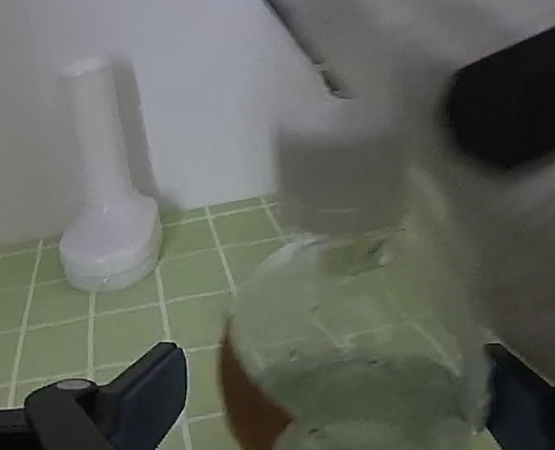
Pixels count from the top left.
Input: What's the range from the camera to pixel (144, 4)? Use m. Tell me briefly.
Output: Close to 0.367 metres.
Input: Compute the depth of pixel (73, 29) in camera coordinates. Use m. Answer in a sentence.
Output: It's 0.363 metres away.
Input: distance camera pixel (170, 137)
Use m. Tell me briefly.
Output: 0.405 metres.
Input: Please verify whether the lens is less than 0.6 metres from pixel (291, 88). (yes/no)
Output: yes
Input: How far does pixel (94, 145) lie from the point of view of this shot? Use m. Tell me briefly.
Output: Roughly 0.348 metres from the viewpoint.
